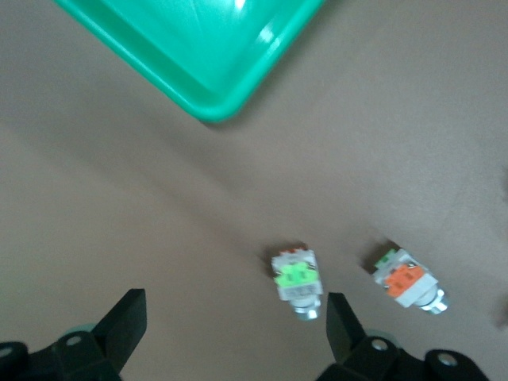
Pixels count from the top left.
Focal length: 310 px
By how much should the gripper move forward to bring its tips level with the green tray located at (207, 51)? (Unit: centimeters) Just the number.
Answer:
9.0
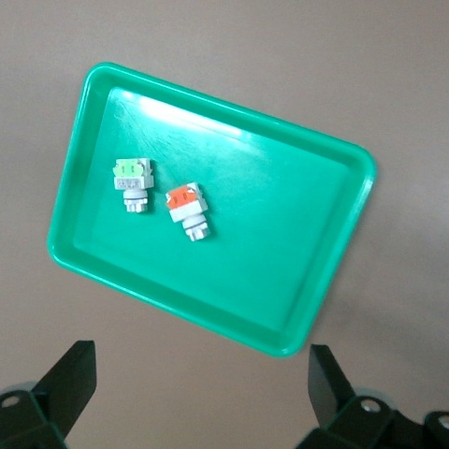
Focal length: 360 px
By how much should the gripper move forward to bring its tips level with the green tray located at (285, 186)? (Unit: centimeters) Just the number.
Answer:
25.3
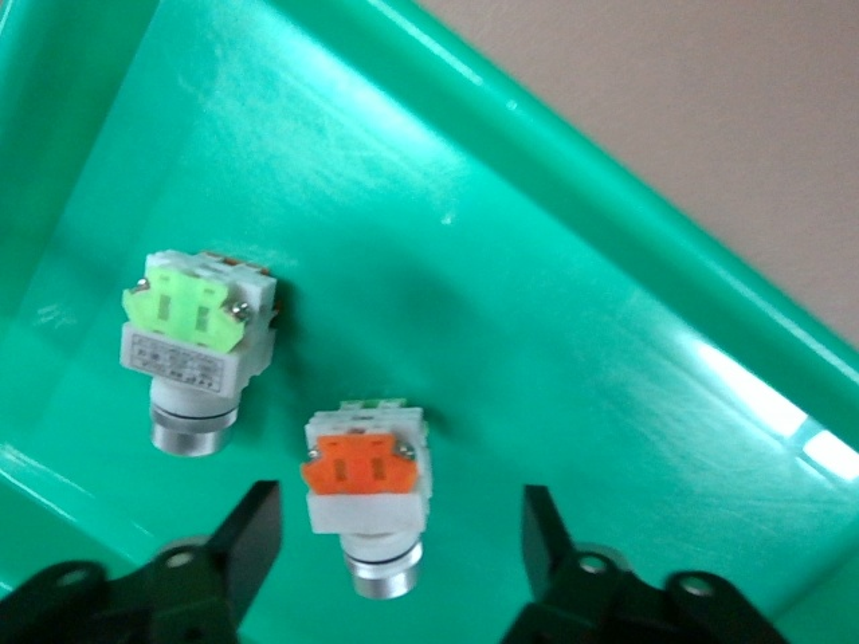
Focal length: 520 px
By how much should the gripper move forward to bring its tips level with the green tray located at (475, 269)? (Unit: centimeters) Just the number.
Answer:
1.0
